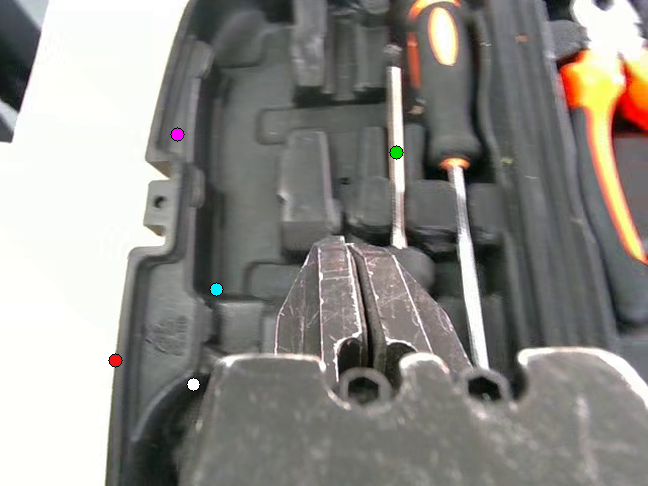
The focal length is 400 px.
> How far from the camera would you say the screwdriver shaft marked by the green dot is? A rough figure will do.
147 mm
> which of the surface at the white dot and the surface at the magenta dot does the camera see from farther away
The surface at the magenta dot
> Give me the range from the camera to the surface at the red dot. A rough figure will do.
130 mm
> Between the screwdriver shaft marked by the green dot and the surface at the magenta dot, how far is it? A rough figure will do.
84 mm
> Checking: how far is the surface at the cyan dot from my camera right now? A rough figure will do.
151 mm
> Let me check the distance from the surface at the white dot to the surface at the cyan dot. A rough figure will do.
35 mm
